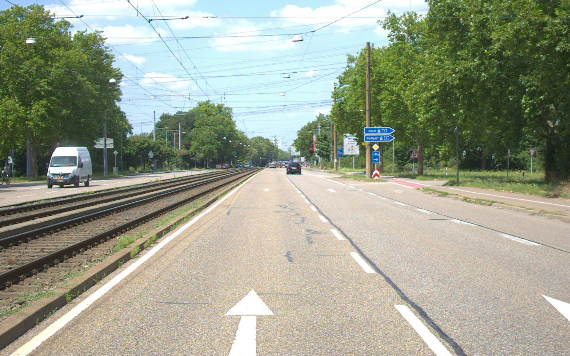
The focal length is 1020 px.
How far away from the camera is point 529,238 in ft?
68.1

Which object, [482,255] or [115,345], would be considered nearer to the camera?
[115,345]

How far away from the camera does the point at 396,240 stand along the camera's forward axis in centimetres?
2023

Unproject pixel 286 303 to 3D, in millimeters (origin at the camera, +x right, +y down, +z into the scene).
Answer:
(37, 1394, 11036)

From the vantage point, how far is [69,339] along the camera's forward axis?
8.72m

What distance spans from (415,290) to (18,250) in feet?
26.6

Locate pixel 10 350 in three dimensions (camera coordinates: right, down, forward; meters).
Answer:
(-2.16, 1.39, 8.08)

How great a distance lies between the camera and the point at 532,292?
12.2 meters

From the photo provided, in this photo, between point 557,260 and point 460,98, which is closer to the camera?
point 557,260

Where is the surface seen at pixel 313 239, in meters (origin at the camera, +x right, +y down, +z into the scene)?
(0.58, 1.26, 19.67)

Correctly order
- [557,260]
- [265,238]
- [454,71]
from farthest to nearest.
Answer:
[454,71] → [265,238] → [557,260]

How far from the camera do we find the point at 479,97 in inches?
2343

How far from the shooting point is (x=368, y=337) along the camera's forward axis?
29.2 ft

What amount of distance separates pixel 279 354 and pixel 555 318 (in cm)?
346

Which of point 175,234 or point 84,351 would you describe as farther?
point 175,234

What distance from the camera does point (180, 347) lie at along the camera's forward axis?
8446 mm

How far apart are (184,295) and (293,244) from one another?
7.25 m

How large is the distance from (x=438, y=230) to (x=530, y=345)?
14.5m

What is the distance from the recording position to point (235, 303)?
36.2ft

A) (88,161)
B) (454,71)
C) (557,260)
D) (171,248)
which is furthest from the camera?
(88,161)

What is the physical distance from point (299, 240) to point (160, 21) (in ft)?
41.7

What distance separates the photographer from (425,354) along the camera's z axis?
320 inches

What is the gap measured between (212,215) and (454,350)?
19962mm
